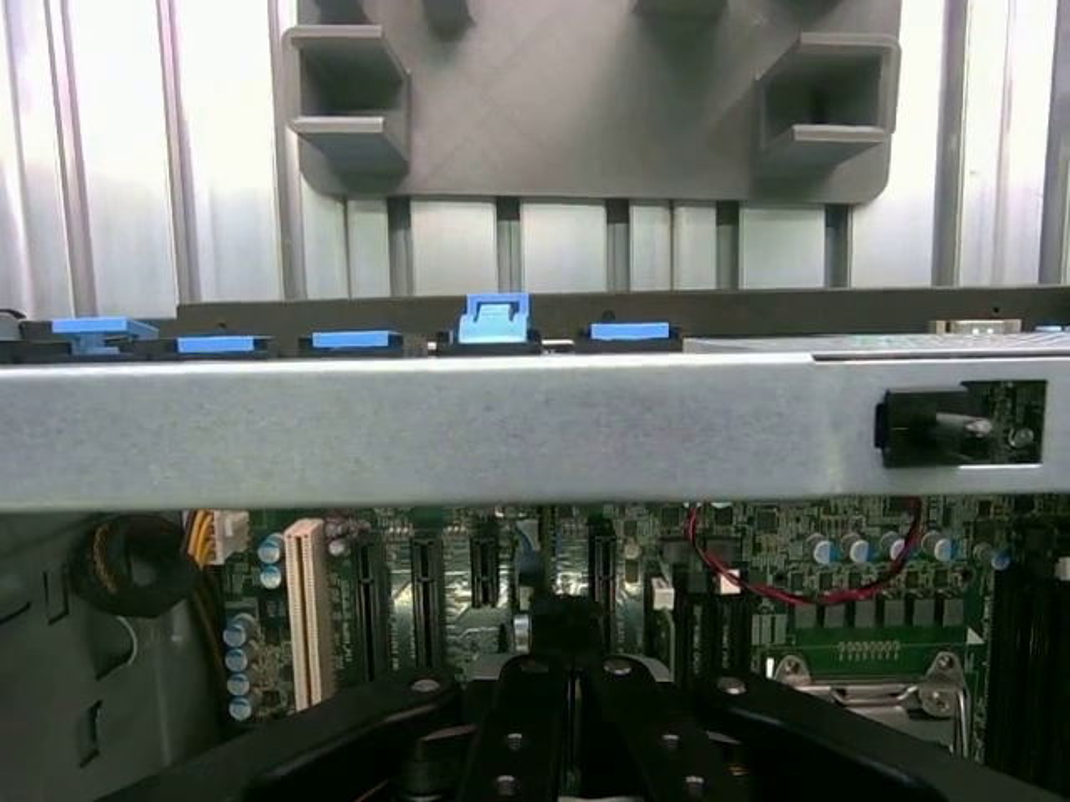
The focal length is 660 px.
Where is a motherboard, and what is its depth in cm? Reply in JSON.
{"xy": [343, 597], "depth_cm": 23.4}
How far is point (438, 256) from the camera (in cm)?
24.3
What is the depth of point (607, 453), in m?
0.075
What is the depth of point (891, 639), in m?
0.232
